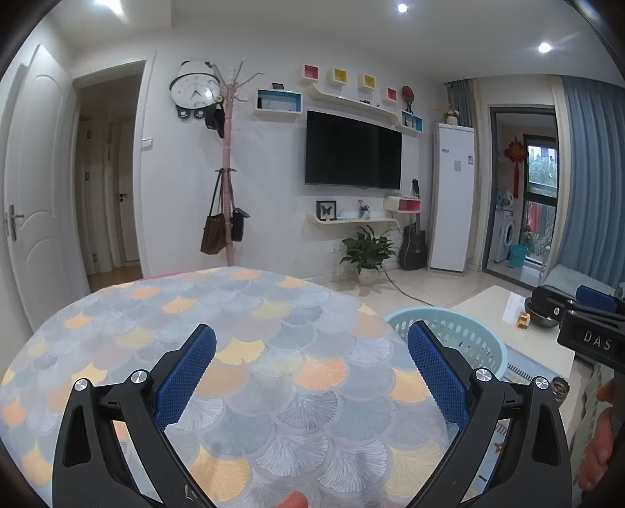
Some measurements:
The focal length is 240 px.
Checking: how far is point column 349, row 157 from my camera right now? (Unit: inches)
Somewhere near 77.5 inches.
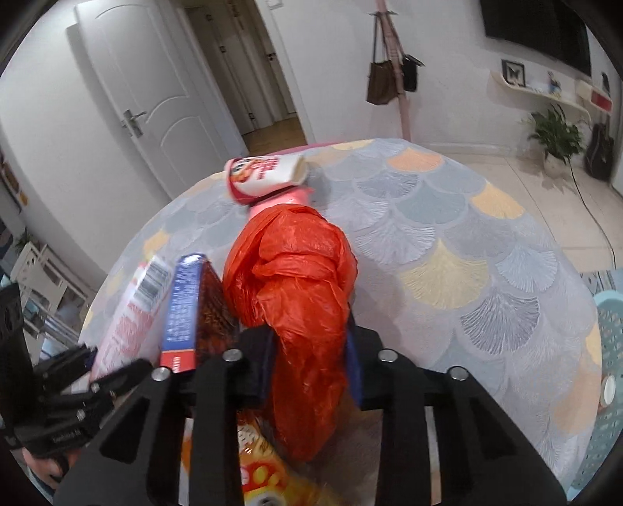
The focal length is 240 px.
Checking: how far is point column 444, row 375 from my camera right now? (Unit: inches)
Somewhere near 2.6 inches.
